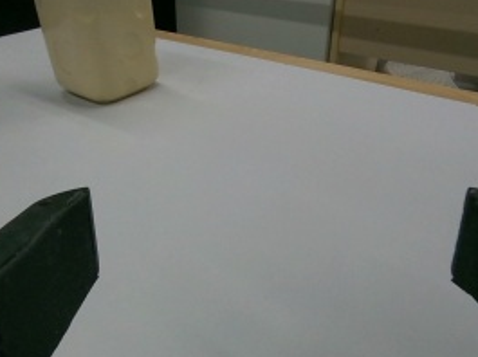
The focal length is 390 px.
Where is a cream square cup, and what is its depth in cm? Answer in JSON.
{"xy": [92, 0], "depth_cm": 31.0}
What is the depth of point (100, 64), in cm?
33.8
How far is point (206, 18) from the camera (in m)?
1.719
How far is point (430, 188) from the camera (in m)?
0.254
